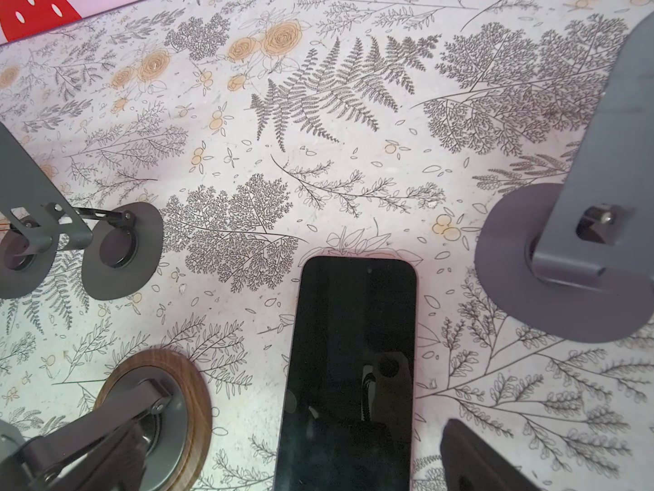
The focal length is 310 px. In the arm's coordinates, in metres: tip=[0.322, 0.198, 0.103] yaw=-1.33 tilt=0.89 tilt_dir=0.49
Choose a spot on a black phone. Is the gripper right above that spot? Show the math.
Black phone: at (341, 481)
Spot straight below the gripper: (333, 420)
Offset right in the image ≈ 0.003 m
Offset up in the image ≈ -0.027 m
Image right, in the arm's axes = (cos(yaw), sin(yaw)) = (cos(-1.33), sin(-1.33)) = (0.238, -0.971)
Image up, in the arm's axes = (-sin(yaw), cos(yaw)) = (0.971, 0.238)
Move = offset right · image right + offset up · image up = 0.003 · (0.238, -0.971) + (-0.027) · (0.971, 0.238) = (-0.026, -0.009) m
Target = tip + move = (0.322, 0.198) + (-0.026, -0.009) = (0.296, 0.189) m
Distance to move = √((-0.026)² + (-0.009)²) = 0.028 m
Lined up (within 0.02 m)? 0.028 ≥ 0.02, so no
